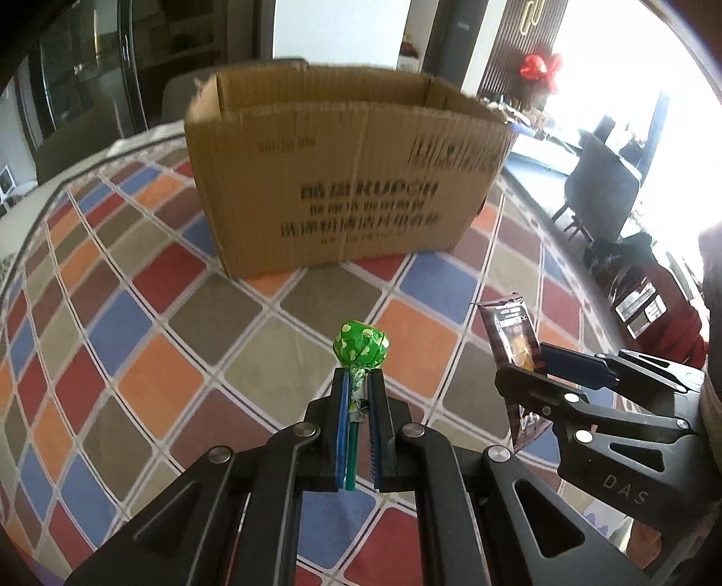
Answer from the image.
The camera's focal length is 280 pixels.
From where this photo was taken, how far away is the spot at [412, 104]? 0.246 meters.
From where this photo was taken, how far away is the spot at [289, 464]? 0.061 meters.
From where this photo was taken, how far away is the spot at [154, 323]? 0.195 meters.
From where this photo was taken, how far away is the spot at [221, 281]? 0.226 meters.
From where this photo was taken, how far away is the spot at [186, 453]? 0.150 meters.
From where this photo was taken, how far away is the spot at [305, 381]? 0.193 meters.
